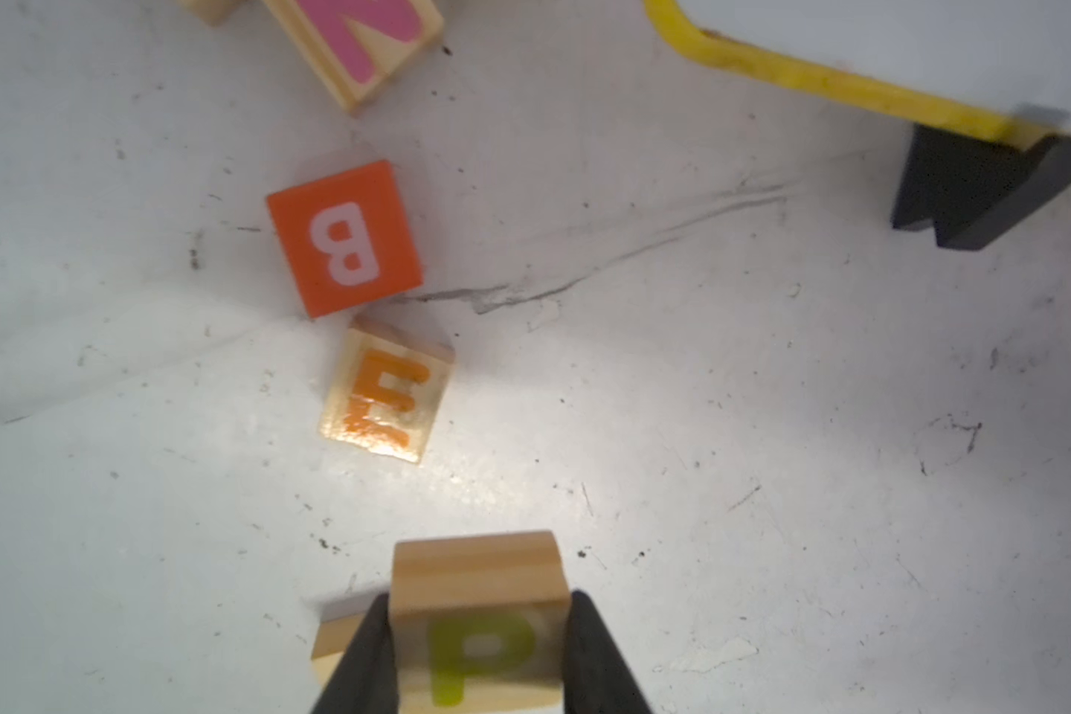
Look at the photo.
Prompt: Pulling the whiteboard at (1029, 8) toward the side edge of the photo it's farthest from: left or right?
Response: Left.

Prompt: Would nudging the camera rightward bring the whiteboard at (1029, 8) closer to the middle of the view?
Response: Yes.

